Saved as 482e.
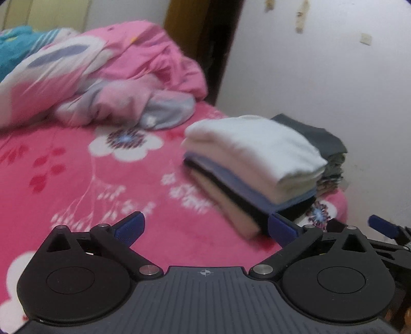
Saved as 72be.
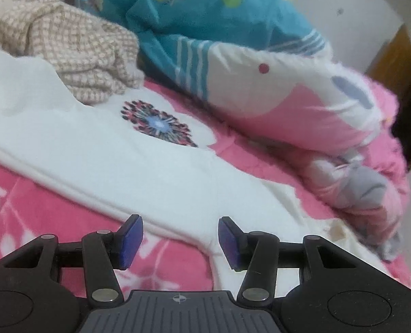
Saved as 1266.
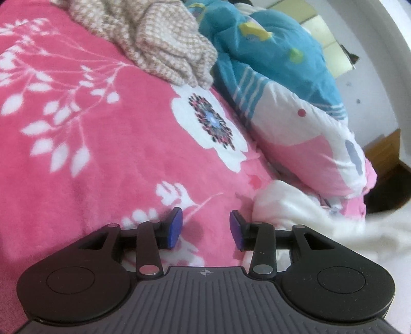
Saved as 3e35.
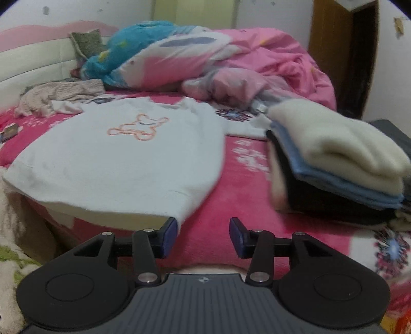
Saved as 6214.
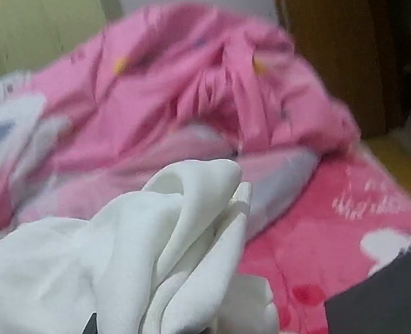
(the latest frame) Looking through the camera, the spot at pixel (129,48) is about 85.5 centimetres away.
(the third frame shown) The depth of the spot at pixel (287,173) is 54.9 centimetres.
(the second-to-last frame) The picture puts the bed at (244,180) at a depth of 32.4 centimetres.
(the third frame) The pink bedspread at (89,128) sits 12.0 centimetres from the camera.
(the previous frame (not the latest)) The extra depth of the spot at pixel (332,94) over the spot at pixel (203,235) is 59.0 centimetres.
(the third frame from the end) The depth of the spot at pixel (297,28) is 42.5 centimetres.
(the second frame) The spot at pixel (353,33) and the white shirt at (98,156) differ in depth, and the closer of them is the white shirt at (98,156).
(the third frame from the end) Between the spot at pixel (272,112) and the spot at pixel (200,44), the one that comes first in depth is the spot at pixel (200,44).
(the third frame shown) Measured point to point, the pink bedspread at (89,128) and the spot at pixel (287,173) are 54.4 centimetres apart.
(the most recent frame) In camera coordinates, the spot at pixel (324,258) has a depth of 57.0 centimetres.
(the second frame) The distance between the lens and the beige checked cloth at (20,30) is 20.4 centimetres.
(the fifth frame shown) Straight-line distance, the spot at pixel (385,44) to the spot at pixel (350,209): 191.2 centimetres.
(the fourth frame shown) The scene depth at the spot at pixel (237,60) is 76.1 centimetres.
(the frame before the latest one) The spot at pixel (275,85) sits 68.3 centimetres from the camera.
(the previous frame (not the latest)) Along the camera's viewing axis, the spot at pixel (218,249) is 21.6 centimetres out.
